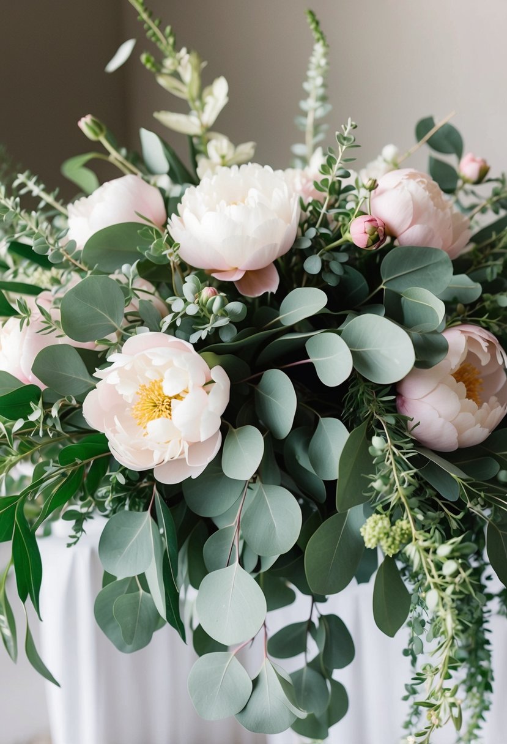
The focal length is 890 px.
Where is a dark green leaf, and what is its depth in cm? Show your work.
Position in the image: (26, 558)
Opposite edges: (18, 500), (40, 615)
Size in the image = sqrt((40 - 18)**2 + (615 - 500)**2) = 117 px
Actual size ~ 9.5 cm
Distance from the camera = focal length * actual size / size in the image = 890 * 9.5 / 117 = 72.3 cm
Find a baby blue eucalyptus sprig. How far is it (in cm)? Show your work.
Position in the image: (203, 312)
Opposite edges: (167, 303), (244, 317)
Size in the image = sqrt((244 - 167)**2 + (317 - 303)**2) = 78 px
Actual size ~ 6.4 cm
Distance from the camera = focal length * actual size / size in the image = 890 * 6.4 / 78 = 73.0 cm
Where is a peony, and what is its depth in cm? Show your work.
Position in the image: (159, 406)
Opposite edges: (127, 341), (196, 476)
Size in the image = sqrt((196 - 127)**2 + (476 - 341)**2) = 152 px
Actual size ~ 12.0 cm
Distance from the camera = focal length * actual size / size in the image = 890 * 12.0 / 152 = 70.3 cm
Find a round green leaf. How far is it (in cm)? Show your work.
Position in the image: (334, 552)
Opposite edges: (317, 593), (354, 506)
Size in the image = sqrt((354 - 317)**2 + (593 - 506)**2) = 95 px
Actual size ~ 7.6 cm
Distance from the camera = focal length * actual size / size in the image = 890 * 7.6 / 95 = 71.2 cm
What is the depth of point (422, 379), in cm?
73.1
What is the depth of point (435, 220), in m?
0.798
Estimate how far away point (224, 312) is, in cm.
71.6
